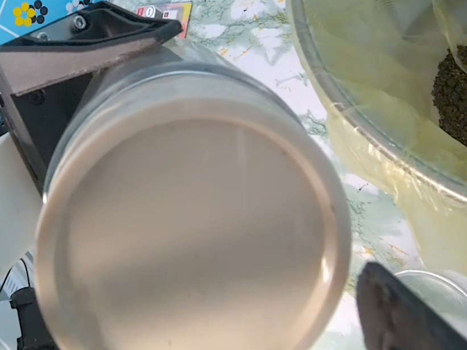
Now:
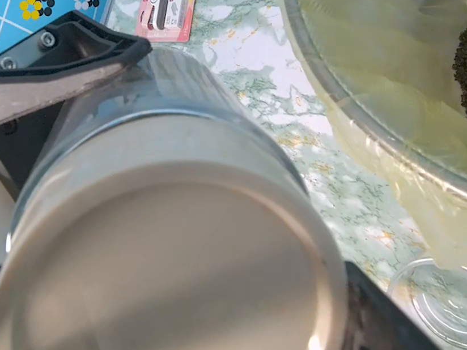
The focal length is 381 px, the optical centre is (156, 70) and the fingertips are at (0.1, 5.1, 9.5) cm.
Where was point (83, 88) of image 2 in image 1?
[118, 58]
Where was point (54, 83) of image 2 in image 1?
[91, 53]
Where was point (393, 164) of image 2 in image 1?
[393, 168]
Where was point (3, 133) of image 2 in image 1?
[31, 102]
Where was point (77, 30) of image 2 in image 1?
[108, 16]
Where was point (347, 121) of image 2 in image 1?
[350, 128]
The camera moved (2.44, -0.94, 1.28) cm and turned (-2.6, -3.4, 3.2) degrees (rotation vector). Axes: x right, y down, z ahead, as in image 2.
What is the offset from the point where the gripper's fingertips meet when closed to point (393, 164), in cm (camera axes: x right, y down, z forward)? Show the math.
In image 1: (393, 168)
Lens distortion: small
Corrected for the turn = (393, 168) rotated by (2.6, 3.4, -3.2) degrees = (428, 139)
Shift in x = 428 − 393 = 35 px
Pixels from centre = 428 − 156 = 272 px
Depth = (focal length × move right − pixels from centre × move ahead) ÷ shift = (381 × 2.44 − 272 × 1.28) ÷ 35 = (929.64 − 348.16) ÷ 35 = 581.48 ÷ 35 = 16.6 cm
Right of the camera ≈ 10.3 cm
Down from the camera ≈ 3.8 cm
Offset = (right, down, depth) − fingertips = (10.3, 3.8, 16.6) − (0.1, 5.1, 9.5) = (10.2, -1.3, 7.1) cm
Between the fingers? no
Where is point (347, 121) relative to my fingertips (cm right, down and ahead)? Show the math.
In image 1: (350, 128)
Lens distortion: small
Corrected for the turn = (350, 128) rotated by (2.6, 3.4, -3.2) degrees = (381, 100)
Shift in x = 381 − 347 = 34 px
Pixels from centre = 381 − 156 = 225 px
Depth = (focal length × move right − pixels from centre × move ahead) ÷ shift = (381 × 2.44 − 225 × 1.28) ÷ 34 = (929.64 − 288) ÷ 34 = 641.64 ÷ 34 = 18.9 cm
Right of the camera = (x − centre x) × depth ÷ focal length = (347 − 156) × 18.9 ÷ 381 = 9.5 cm
Down from the camera = (y − centre y) × depth ÷ focal length = (121 − 70) × 18.9 ÷ 381 = 2.5 cm
Offset = (right, down, depth) − fingertips = (9.5, 2.5, 18.9) − (0.1, 5.1, 9.5) = (9.4, -2.6, 9.4) cm
Between the fingers? no
